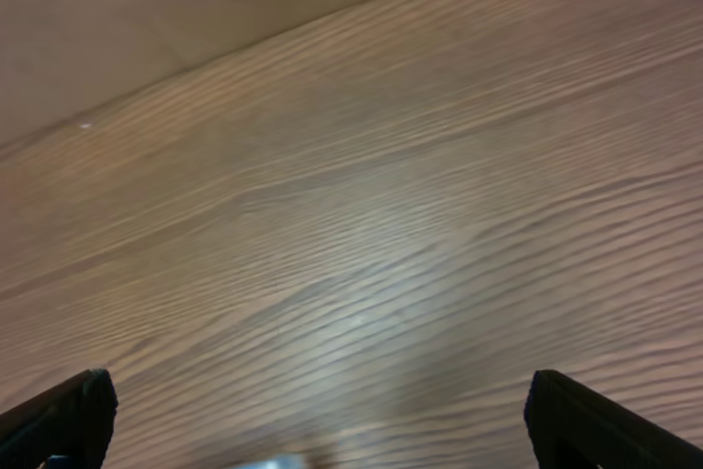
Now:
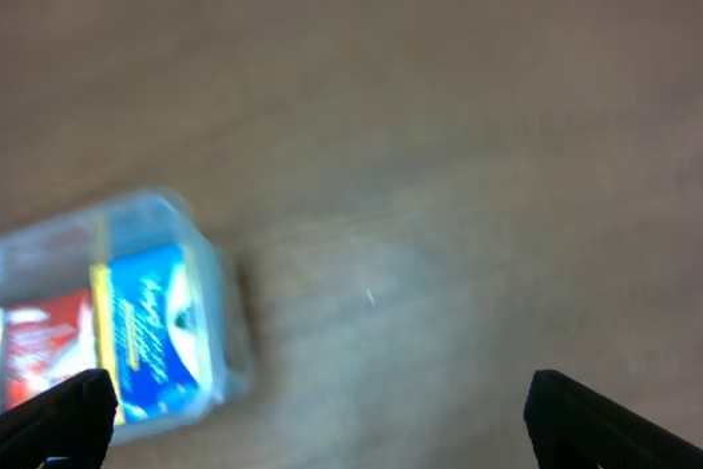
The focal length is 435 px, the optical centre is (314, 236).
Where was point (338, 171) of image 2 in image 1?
[409, 364]
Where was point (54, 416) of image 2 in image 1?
on the gripper
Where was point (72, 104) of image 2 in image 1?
[116, 271]
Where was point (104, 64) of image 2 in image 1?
[144, 223]
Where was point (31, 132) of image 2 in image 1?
[76, 302]
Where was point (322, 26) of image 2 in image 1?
[376, 187]
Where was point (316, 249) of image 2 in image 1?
[393, 452]
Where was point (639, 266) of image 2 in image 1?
out of view
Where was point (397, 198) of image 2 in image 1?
[472, 397]
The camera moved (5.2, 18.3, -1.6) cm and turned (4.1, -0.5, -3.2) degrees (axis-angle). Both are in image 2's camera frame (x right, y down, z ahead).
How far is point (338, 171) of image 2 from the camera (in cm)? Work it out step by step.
In image 1: (409, 364)
Lens distortion: small
With the camera's turn undone = (409, 364) rotated by (-4.1, 0.5, 3.2) degrees = (407, 404)
Disparity in y = 404 - 171 = 233 px
Pixels from centre = 404 - 236 = 168 px
Depth = (focal length · move down - pixels from centre · move ahead) / disparity = (435 · 18.3 - 168 · (-1.6)) / 233 = (7960.5 - (-268.8)) / 233 = 8229.3 / 233 = 35.3 cm
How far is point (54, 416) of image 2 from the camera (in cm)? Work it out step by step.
In image 1: it moves with the camera, so can't triangulate
Estimated depth ≈ 7.6 cm
